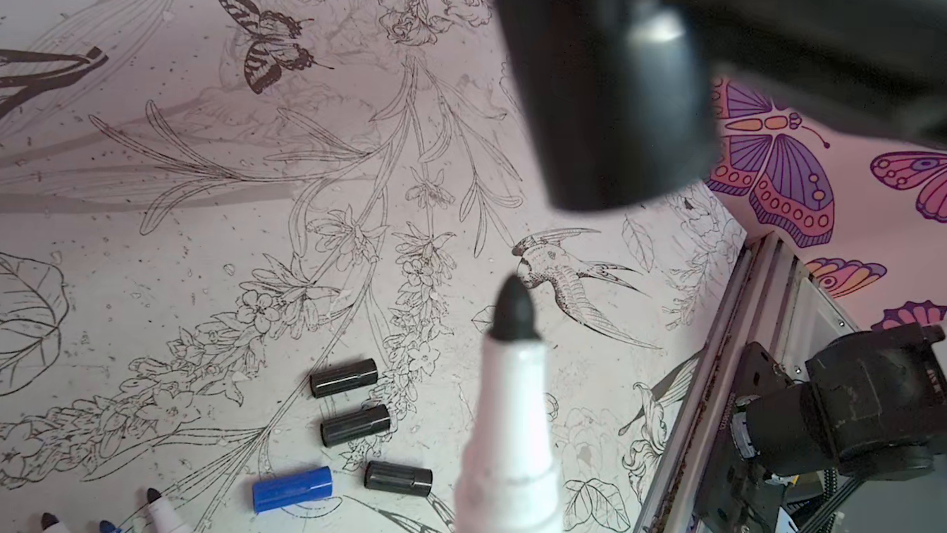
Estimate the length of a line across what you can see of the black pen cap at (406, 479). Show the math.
Actual size: about 3.5 cm
Opposite edges: (364, 473), (431, 483)
Size in pixels = sqrt((431 - 364)^2 + (483 - 473)^2) = 68 px
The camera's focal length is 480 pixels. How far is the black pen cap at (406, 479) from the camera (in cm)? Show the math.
Depth = focal length * actual size / size in pixels = 480 * 3.5 / 68 = 24.7 cm
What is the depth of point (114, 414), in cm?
21.0
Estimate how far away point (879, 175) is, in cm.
52.8
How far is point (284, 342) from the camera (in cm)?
25.8
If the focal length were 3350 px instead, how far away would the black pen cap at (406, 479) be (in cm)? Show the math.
Depth = focal length * actual size / size in pixels = 3350 * 3.5 / 68 = 172.4 cm
